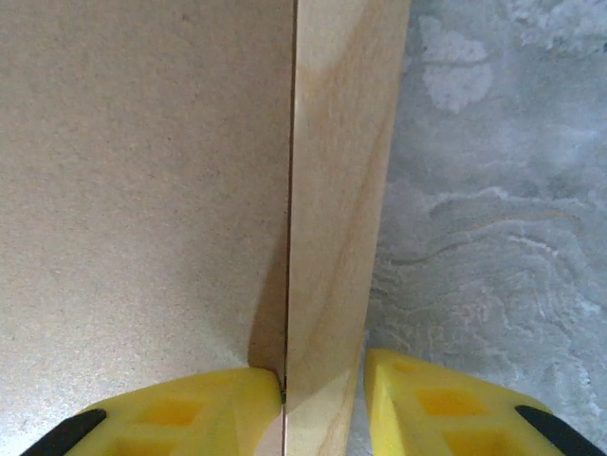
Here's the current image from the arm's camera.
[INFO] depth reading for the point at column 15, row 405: 11.0 centimeters.
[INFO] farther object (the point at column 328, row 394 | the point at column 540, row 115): The point at column 328, row 394.
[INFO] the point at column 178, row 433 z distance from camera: 5.8 centimeters.
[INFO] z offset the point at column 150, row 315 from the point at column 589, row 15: 3.5 centimeters.
